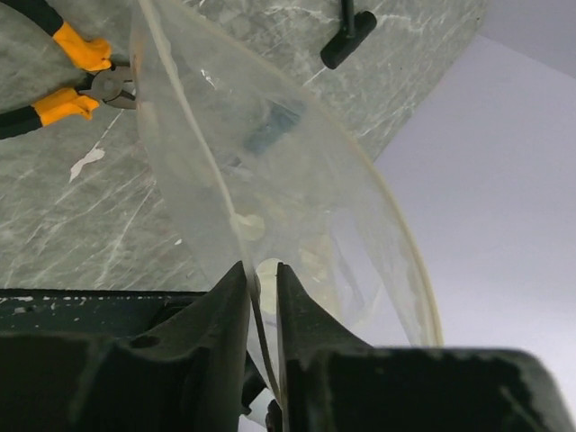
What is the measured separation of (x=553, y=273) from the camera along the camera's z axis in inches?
27.52

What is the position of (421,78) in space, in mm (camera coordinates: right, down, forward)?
(245, -252, 718)

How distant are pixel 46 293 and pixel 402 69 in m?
0.576

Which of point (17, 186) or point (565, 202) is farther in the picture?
point (565, 202)

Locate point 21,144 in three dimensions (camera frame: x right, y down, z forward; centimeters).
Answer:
(-16.5, -4.4, 23.4)

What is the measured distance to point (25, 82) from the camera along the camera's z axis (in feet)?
0.705

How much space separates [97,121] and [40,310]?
189 millimetres

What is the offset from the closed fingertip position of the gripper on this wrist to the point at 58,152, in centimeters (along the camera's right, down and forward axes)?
(-14.5, -6.1, 10.8)

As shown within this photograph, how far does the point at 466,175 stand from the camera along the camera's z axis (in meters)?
0.775

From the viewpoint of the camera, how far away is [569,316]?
67.9 cm

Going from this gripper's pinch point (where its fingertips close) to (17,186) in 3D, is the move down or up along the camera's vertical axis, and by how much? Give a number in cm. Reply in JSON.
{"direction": "up", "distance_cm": 3.8}

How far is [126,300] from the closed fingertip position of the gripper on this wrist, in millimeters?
341

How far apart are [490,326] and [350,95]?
1.627ft

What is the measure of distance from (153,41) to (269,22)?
124 mm

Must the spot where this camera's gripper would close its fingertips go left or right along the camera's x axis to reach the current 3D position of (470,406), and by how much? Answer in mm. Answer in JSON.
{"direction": "right", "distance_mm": 24}

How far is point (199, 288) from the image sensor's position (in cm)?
56.1

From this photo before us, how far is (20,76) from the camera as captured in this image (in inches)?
8.29

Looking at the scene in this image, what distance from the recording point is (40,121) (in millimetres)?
221

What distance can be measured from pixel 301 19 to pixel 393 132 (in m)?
0.484

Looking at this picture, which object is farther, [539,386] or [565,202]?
[565,202]

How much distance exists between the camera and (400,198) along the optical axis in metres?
0.808

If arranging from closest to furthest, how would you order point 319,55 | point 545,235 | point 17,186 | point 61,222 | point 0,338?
1. point 0,338
2. point 17,186
3. point 61,222
4. point 319,55
5. point 545,235

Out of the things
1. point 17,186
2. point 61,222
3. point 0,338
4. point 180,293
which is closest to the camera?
point 0,338

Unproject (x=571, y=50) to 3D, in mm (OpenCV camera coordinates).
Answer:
(499, -291, 692)

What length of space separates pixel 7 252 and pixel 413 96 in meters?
0.696

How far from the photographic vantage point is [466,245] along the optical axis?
0.752 meters

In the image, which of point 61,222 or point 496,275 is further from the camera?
point 496,275
